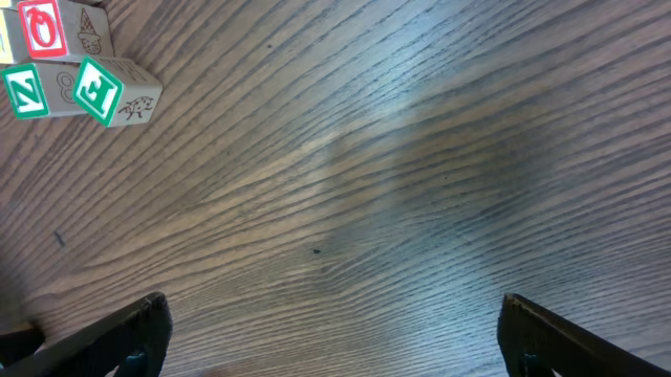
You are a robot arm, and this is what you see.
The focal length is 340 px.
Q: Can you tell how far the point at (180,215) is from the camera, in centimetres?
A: 23.6
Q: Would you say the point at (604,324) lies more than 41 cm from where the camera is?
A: No.
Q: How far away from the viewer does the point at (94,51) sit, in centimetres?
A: 20.4
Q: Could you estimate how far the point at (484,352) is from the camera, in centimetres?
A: 19.9
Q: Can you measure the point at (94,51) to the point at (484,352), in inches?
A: 11.6
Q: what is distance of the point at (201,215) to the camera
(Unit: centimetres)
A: 23.1
